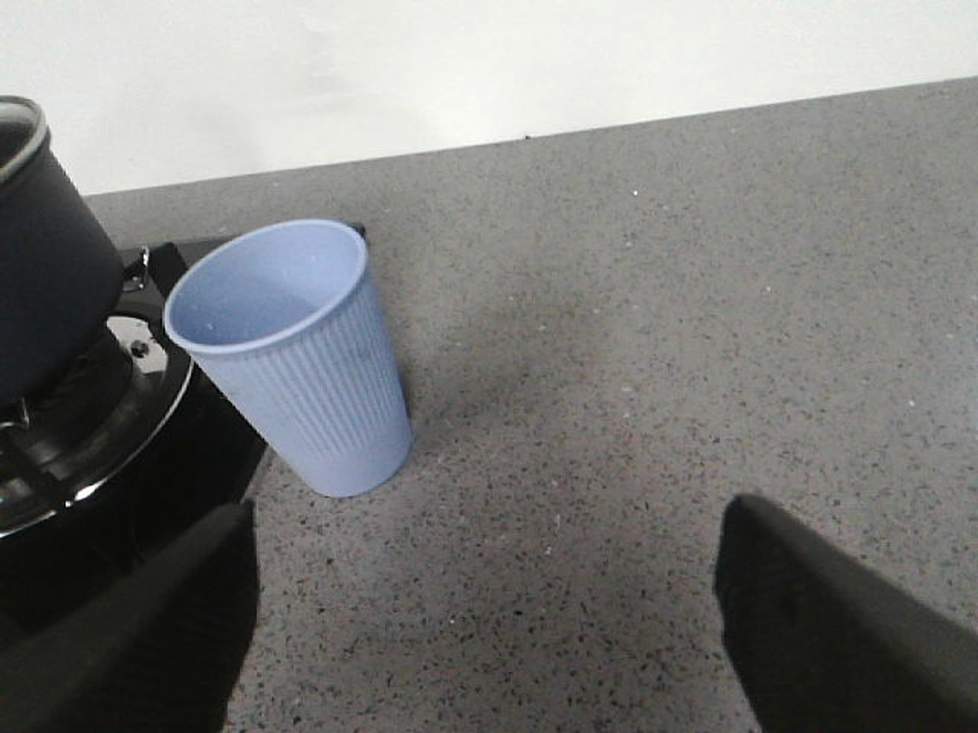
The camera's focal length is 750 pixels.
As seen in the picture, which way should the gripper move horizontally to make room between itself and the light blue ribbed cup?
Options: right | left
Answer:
right
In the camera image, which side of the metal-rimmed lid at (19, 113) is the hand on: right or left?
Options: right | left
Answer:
right
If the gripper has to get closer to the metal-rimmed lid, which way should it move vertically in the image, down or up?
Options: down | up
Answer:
up
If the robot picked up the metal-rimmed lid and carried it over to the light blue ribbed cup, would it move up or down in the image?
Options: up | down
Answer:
down
